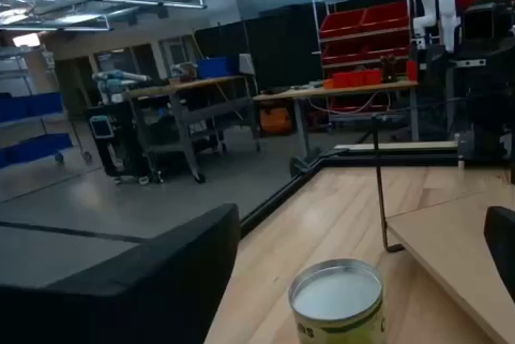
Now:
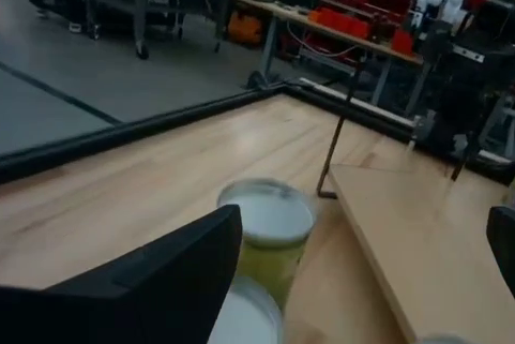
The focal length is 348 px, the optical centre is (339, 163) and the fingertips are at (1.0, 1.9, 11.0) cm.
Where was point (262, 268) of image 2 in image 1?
out of view
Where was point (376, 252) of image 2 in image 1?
[460, 289]
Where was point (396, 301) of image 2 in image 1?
[498, 335]
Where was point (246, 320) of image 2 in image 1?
out of view
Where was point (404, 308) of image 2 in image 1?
[508, 338]
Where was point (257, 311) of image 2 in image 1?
out of view
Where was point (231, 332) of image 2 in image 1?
out of view
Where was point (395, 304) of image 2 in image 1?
[498, 339]
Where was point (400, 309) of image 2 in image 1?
[505, 342]
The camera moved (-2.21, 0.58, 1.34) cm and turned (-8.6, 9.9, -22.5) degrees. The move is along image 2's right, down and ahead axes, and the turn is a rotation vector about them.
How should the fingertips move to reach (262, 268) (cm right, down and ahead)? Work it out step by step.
In image 1: out of view, so can't triangulate
Estimated depth: about 21.1 cm
Right of the camera = (x - centre x) * depth / focal length = (262 - 339) * 21.1 / 348 = -4.7 cm
Down from the camera = (y - centre y) * depth / focal length = (268 - 163) * 21.1 / 348 = 6.4 cm
Offset = (right, down, depth) - fingertips = (-4.7, 6.4, 21.1) - (1.0, 1.9, 11.0) = (-5.7, 4.5, 10.1) cm
Between the fingers? no
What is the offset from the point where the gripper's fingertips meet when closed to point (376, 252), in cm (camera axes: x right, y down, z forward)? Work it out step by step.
In image 1: (460, 289)
Lens distortion: small
Without the rotation = (460, 289) rotated by (8.6, -9.9, 22.5) degrees = (351, 253)
Disparity in x = 351 - 376 = -25 px
Pixels from centre = 351 - 339 = 12 px
Depth = (focal length * move right - pixels from centre * move ahead) / disparity = (348 * (-2.21) - 12 * 1.34) / (-25) = (-769.08 - 16.08) / (-25) = -785.16 / (-25) = 31.4 cm
Right of the camera = (x - centre x) * depth / focal length = (376 - 339) * 31.4 / 348 = 3.3 cm
Down from the camera = (y - centre y) * depth / focal length = (252 - 163) * 31.4 / 348 = 8.0 cm
Offset = (right, down, depth) - fingertips = (3.3, 8.0, 31.4) - (1.0, 1.9, 11.0) = (2.3, 6.1, 20.4) cm
Between the fingers? no
